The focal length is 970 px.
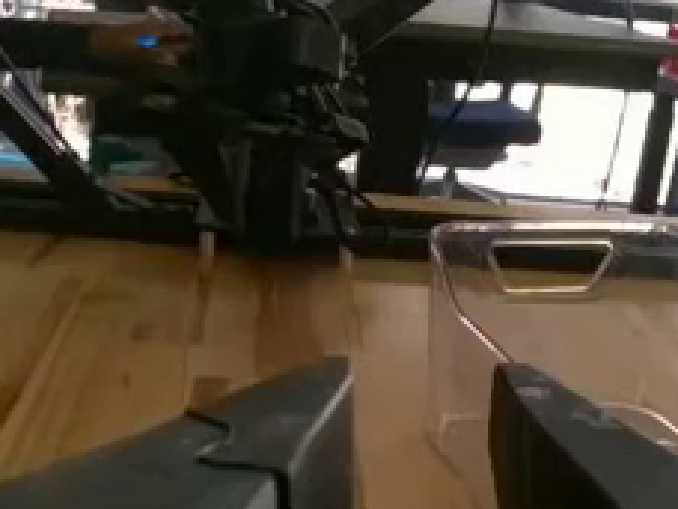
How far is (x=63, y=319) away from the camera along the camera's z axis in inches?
23.56

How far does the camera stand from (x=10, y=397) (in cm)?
50.1

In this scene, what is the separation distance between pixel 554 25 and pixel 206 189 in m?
0.700

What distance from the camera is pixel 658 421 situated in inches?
21.43

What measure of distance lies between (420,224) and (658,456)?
28.76 inches

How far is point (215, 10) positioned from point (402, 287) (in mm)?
236

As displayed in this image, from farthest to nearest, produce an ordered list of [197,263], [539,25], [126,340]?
[539,25], [197,263], [126,340]

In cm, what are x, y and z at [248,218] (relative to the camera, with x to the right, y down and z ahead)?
(-6.9, -2.8, 73.8)

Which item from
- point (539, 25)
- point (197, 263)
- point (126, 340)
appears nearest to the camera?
point (126, 340)

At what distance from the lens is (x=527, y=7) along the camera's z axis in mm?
1466

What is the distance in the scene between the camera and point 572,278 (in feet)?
2.494

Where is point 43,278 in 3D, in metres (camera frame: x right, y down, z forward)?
(-0.202, 0.016, 0.657)

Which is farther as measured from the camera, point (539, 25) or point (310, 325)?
point (539, 25)

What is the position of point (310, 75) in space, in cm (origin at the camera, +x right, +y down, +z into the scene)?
(-1.9, -11.8, 63.3)

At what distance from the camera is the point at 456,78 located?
1.095 metres

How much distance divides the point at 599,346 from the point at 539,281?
116 mm

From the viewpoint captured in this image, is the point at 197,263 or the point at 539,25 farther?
the point at 539,25

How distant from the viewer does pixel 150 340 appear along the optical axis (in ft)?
1.911

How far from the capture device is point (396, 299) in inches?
26.92

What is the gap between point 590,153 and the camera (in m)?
3.253

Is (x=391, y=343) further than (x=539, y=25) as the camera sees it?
No

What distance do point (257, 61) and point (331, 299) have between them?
6.71 inches

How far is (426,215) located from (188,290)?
0.804 ft
